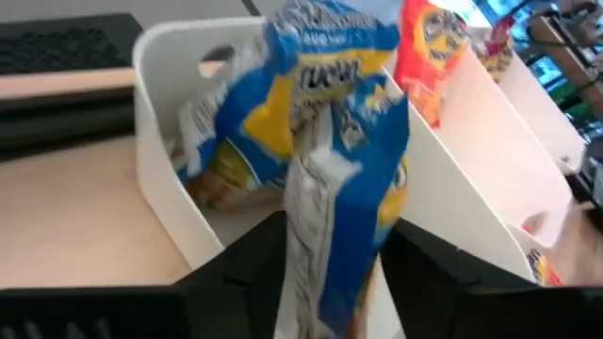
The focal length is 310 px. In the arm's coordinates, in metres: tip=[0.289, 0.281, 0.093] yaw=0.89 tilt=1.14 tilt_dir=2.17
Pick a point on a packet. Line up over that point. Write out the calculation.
Packet: pixel (346, 178)
Going straight down, the gripper lands at: (332, 225)
Gap right in the image ≈ -0.015 m (measured in the arm's xy plane; from this camera angle, the point appears right of the landing spot)
Gap up in the image ≈ -0.003 m
Image right, in the arm's axes = (cos(yaw), sin(yaw)) = (cos(0.89), sin(0.89)) = (0.629, 0.777)
Image up, in the arm's axes = (-sin(yaw), cos(yaw)) = (-0.777, 0.629)
Move = gap right · image right + gap up · image up = -0.015 · (0.629, 0.777) + (-0.003) · (-0.777, 0.629) = (-0.007, -0.014) m
Goal = tip + move = (0.289, 0.281) + (-0.007, -0.014) = (0.282, 0.267) m
Distance to move = √((-0.007)² + (-0.014)²) = 0.016 m
Lined up before moving (within 0.02 m)? 0.016 < 0.02, so yes
